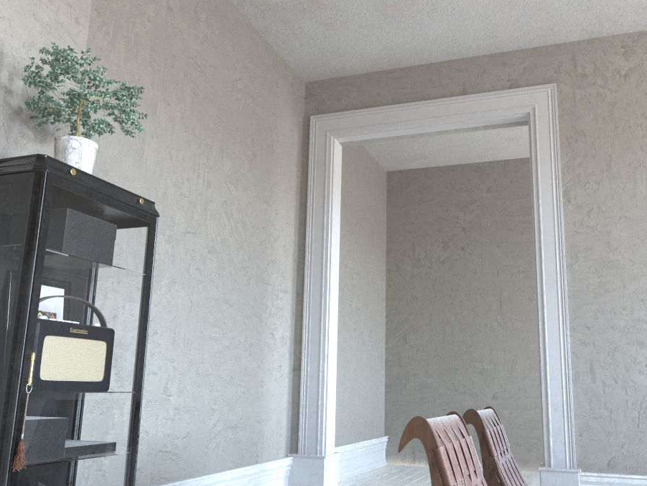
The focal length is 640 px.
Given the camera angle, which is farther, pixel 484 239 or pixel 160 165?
pixel 484 239

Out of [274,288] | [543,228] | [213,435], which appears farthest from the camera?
[274,288]

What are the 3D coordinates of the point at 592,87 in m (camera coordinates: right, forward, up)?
(1.92, 4.46, 1.11)

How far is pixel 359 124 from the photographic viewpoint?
5.09 m

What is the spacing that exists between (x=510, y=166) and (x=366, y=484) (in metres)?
3.72

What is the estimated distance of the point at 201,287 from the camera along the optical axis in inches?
149

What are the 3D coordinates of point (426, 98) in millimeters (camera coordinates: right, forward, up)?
(802, 4938, 1130)

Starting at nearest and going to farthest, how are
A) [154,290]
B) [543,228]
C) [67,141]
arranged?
[67,141], [154,290], [543,228]

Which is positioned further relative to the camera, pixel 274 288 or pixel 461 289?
pixel 461 289

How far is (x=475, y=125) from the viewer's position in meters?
4.81

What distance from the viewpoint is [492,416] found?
2.80 metres

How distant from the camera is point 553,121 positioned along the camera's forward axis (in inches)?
176

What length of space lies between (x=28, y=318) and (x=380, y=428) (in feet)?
17.6

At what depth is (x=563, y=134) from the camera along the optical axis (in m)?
4.46

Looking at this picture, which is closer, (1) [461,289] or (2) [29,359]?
(2) [29,359]

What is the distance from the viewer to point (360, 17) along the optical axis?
4.43 m

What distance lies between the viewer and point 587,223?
14.0 ft

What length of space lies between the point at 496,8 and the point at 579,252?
174cm

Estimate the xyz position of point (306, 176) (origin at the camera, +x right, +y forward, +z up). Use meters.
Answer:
(-0.13, 5.20, 0.54)

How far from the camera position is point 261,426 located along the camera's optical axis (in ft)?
14.3

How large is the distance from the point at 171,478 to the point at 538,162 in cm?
314

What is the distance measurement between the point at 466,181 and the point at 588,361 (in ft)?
11.1

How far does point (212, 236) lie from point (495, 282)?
379 cm
